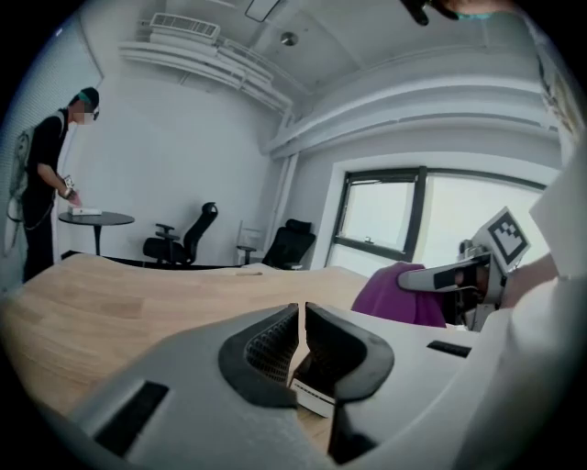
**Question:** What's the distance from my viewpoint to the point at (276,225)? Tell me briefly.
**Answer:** 6.2 ft from the camera.

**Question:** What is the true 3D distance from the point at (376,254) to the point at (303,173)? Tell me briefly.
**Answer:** Close to 4.7 ft.

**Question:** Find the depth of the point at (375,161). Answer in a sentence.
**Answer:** That's 3.9 ft.

